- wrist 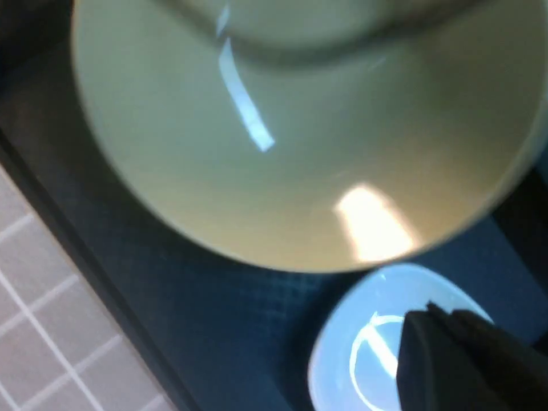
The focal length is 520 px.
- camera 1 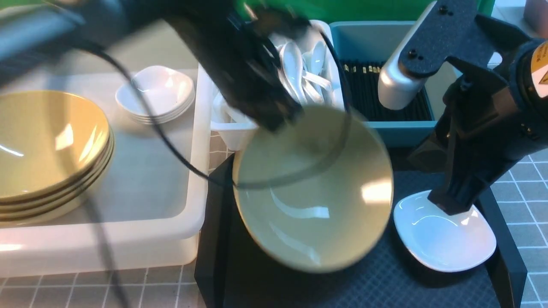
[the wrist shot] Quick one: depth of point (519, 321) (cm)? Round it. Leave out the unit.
39
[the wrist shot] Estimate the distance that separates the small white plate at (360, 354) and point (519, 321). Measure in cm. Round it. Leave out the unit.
13
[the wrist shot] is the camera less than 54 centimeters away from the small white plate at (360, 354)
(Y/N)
Y
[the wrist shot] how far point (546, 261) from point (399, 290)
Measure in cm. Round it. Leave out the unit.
13
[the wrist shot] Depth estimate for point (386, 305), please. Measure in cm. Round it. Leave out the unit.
36
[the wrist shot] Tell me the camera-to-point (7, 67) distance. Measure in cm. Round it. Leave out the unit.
33
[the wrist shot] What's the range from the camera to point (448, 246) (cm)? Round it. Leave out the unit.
38
